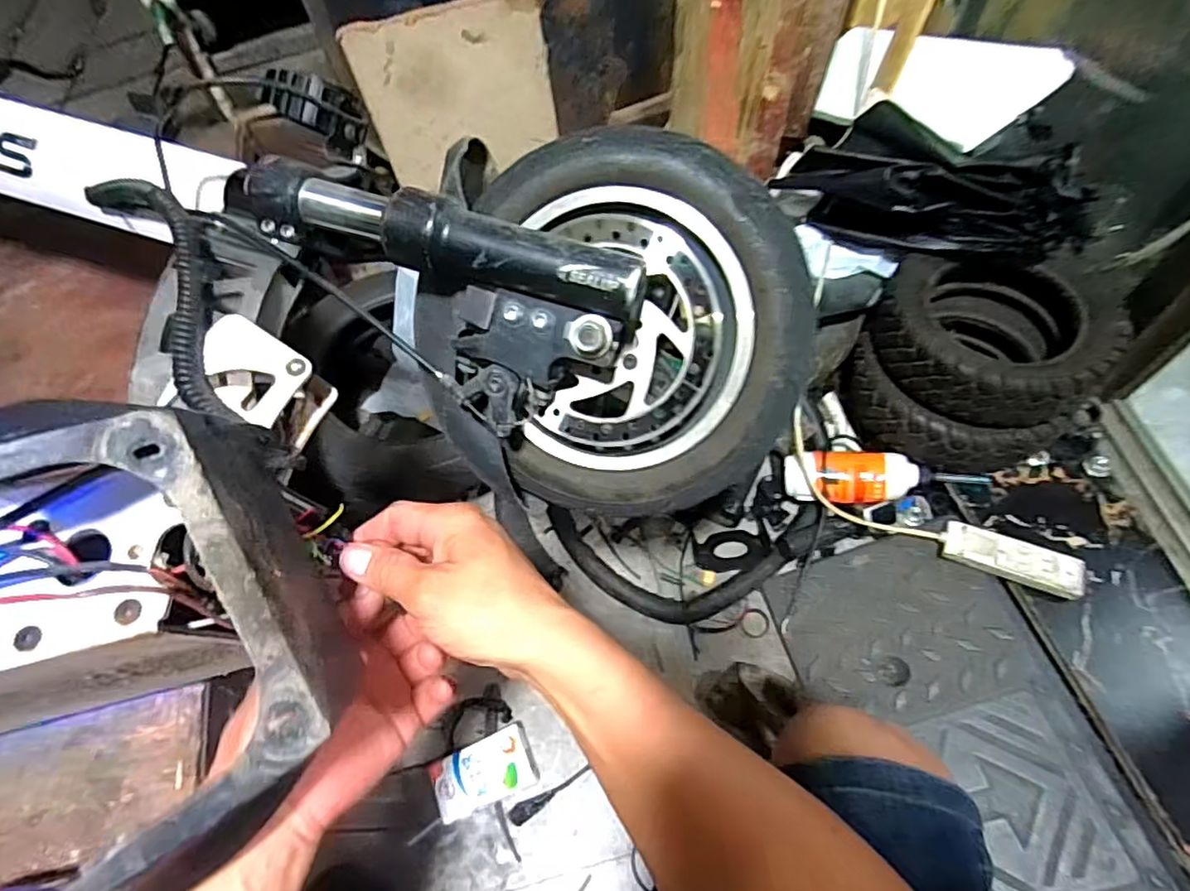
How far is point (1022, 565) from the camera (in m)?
0.708
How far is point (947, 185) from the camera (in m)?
0.682
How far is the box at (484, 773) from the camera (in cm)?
70.8
